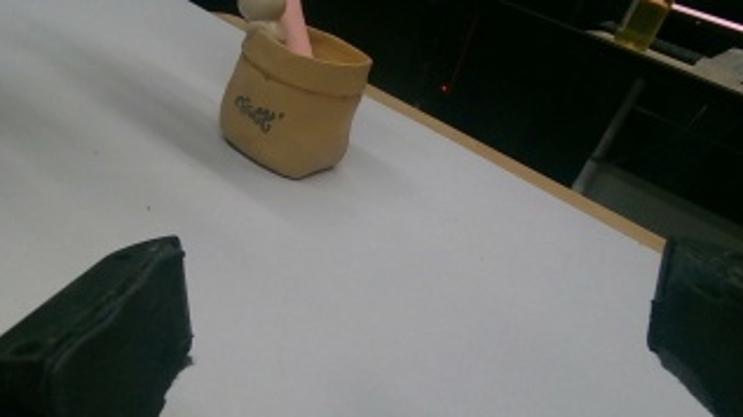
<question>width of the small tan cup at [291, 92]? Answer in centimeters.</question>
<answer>7.7 centimeters.</answer>
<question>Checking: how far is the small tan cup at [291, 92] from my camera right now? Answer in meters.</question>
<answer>0.290 meters.</answer>
